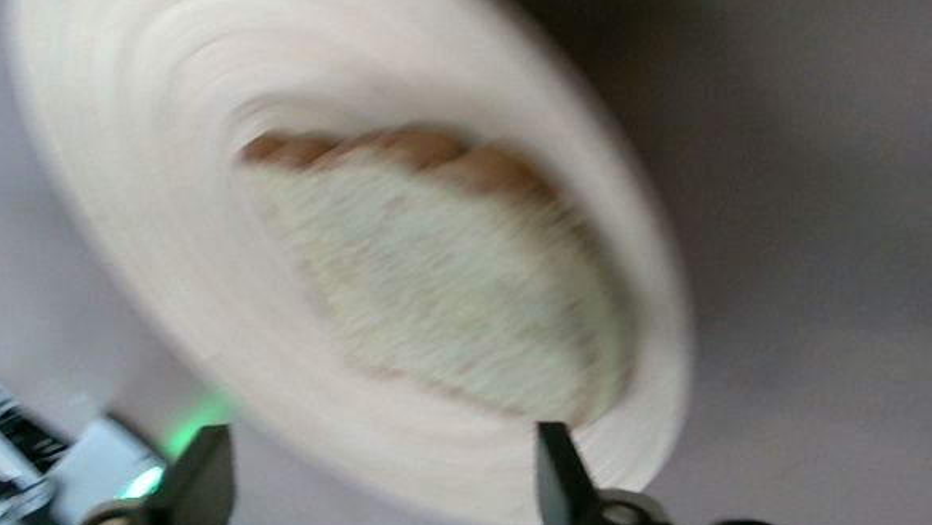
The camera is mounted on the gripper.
Q1. Tell me whether the toast located at (437, 279) is above or below the gripper axis in the wrist view, and how far. Report lengths in millimetres. No need to be exact.
A1. Estimate: 33 millimeters up.

Q2. How far should the end effector advance along its axis to be level with the toast located at (437, 279) in millimetres? No need to be exact.
A2. 52 millimeters or so.

Q3. Is the toast located at (437, 279) left or right of the gripper, and by how much in millimetres? No need to be exact.
A3. Looks like 16 millimeters to the right.

